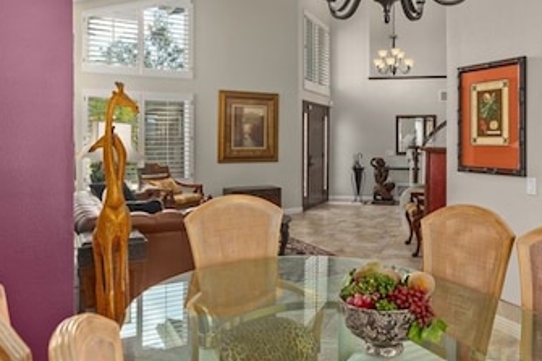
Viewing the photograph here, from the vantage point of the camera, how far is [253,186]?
337 inches

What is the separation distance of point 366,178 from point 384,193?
64cm

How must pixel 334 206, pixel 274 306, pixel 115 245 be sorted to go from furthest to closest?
pixel 334 206
pixel 115 245
pixel 274 306

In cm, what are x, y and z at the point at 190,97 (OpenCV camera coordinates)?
(-124, -136, 815)

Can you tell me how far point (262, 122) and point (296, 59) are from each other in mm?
1374

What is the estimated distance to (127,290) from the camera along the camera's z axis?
3.12m

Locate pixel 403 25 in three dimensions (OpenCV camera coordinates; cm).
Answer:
(280, -329, 964)

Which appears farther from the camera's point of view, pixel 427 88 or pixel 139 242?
pixel 427 88

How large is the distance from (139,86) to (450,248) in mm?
6608

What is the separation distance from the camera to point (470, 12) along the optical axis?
339cm

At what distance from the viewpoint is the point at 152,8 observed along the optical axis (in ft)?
26.2

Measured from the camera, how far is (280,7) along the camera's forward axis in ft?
28.1

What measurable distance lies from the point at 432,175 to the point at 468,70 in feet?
4.55

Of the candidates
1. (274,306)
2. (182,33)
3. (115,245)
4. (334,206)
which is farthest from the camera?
(334,206)

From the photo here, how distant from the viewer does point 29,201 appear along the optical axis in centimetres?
248

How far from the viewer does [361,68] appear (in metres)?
10.4

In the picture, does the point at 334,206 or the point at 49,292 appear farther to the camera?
the point at 334,206

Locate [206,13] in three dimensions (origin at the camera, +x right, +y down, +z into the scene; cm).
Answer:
(-101, -277, 815)

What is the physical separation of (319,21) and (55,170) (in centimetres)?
819

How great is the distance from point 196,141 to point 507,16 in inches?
233

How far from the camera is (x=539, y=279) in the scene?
1789mm

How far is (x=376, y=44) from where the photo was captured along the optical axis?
978 cm

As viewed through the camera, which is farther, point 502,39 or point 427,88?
point 427,88
